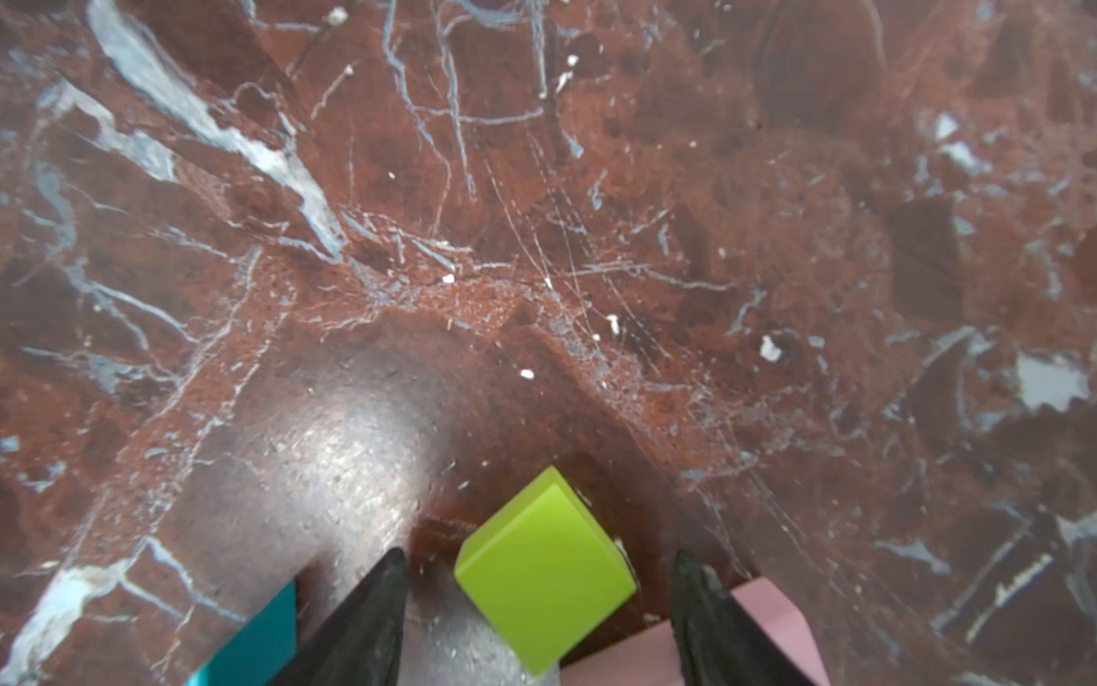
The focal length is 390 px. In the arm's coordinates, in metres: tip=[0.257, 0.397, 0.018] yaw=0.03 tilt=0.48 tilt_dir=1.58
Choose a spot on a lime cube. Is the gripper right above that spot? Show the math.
Lime cube: at (543, 570)
Spot straight below the gripper: (530, 567)
Gap right in the image ≈ 0.003 m
Gap up in the image ≈ 0.002 m
Image right, in the arm's axes = (cos(yaw), sin(yaw)) = (cos(0.03), sin(0.03)) = (1.000, 0.030)
Image up, in the arm's axes = (-sin(yaw), cos(yaw)) = (-0.030, 1.000)
Move = gap right * image right + gap up * image up = 0.003 * (1.000, 0.030) + 0.002 * (-0.030, 1.000) = (0.003, 0.002) m
New position = tip + move = (0.257, 0.397) + (0.003, 0.002) = (0.260, 0.399) m
Distance to move = sqrt(0.003^2 + 0.002^2) = 0.004 m
Lined up (within 0.02 m)? 0.004 < 0.02, so yes
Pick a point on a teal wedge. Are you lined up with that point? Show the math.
Teal wedge: at (255, 642)
Spot straight below the gripper: (530, 567)
Gap right in the image ≈ -0.060 m
Gap up in the image ≈ -0.010 m
Image right, in the arm's axes = (cos(yaw), sin(yaw)) = (cos(0.03), sin(0.03)) = (1.000, 0.030)
Image up, in the arm's axes = (-sin(yaw), cos(yaw)) = (-0.030, 1.000)
Move = gap right * image right + gap up * image up = -0.060 * (1.000, 0.030) + (-0.010) * (-0.030, 1.000) = (-0.060, -0.012) m
New position = tip + move = (0.257, 0.397) + (-0.060, -0.012) = (0.197, 0.385) m
Distance to move = sqrt((-0.060)^2 + (-0.012)^2) = 0.061 m
Lined up (within 0.02 m)? 0.061 >= 0.02, so no
